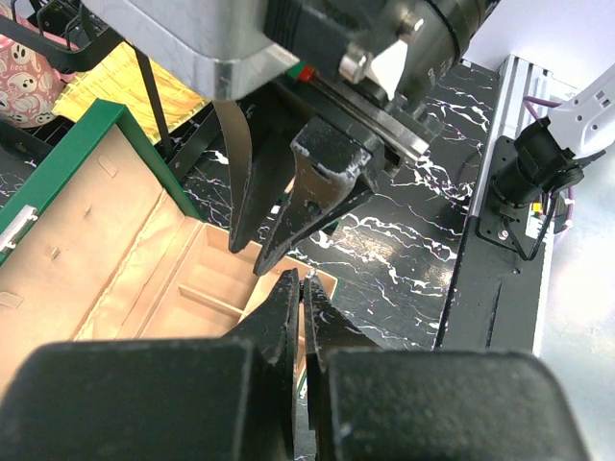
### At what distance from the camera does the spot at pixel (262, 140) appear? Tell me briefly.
The spot at pixel (262, 140) sits about 15.3 centimetres away.

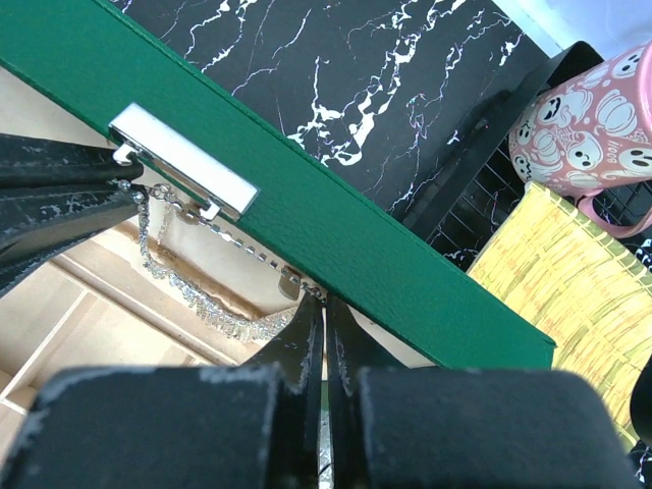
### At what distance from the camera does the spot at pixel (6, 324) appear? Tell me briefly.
The spot at pixel (6, 324) sits about 25.8 centimetres away.

